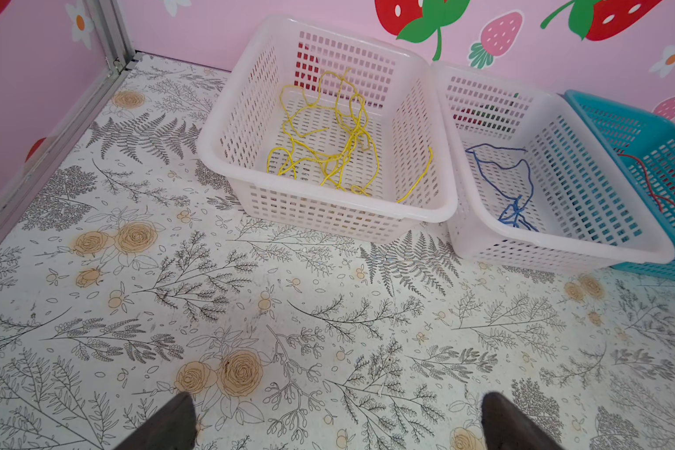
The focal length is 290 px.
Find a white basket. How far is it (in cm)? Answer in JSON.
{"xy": [293, 49], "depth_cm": 48.6}
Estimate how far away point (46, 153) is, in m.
0.41
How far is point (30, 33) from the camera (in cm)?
37.2
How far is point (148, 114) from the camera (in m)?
0.43
